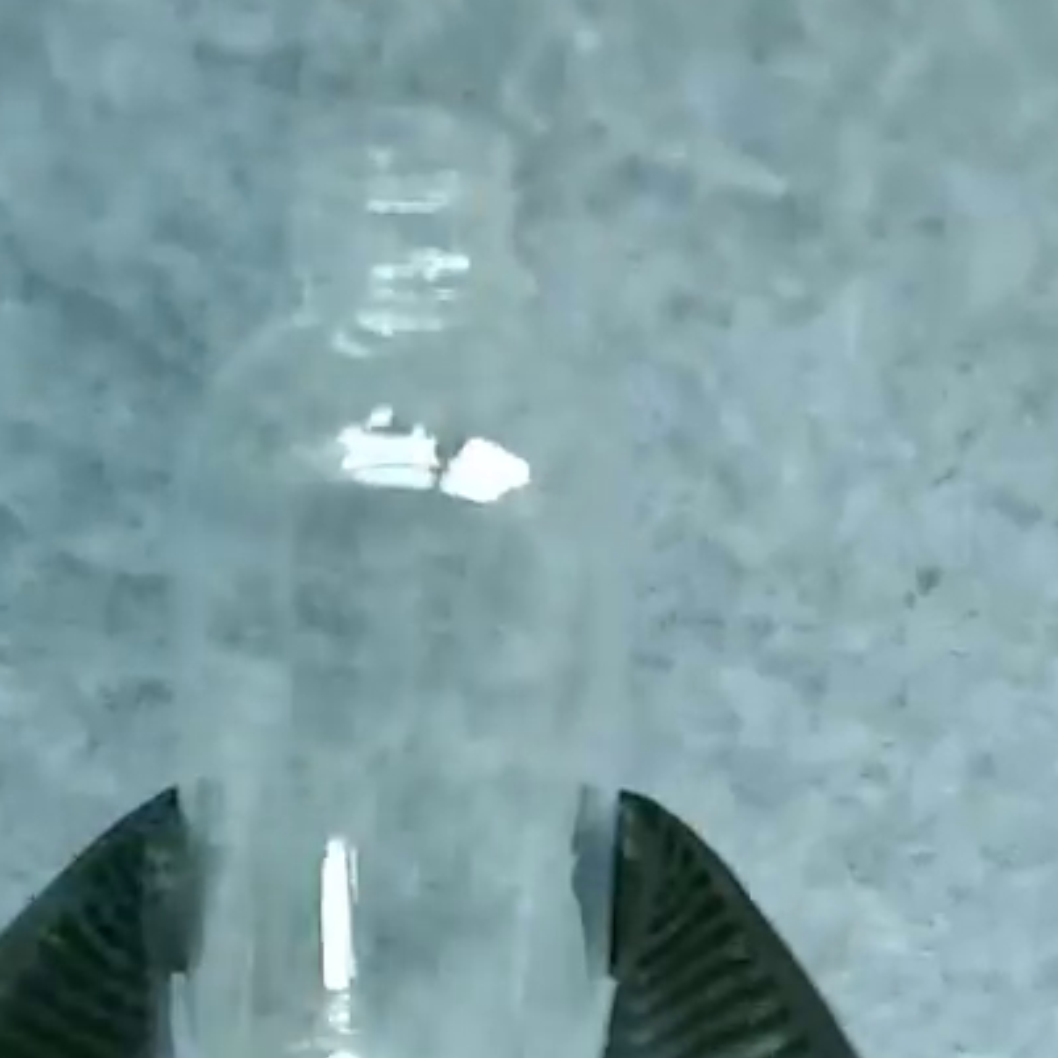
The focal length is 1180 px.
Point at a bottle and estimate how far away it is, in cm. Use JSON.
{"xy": [398, 475], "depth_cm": 12.0}
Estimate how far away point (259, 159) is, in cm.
12.1
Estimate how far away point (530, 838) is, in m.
0.133
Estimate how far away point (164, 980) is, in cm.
9.8
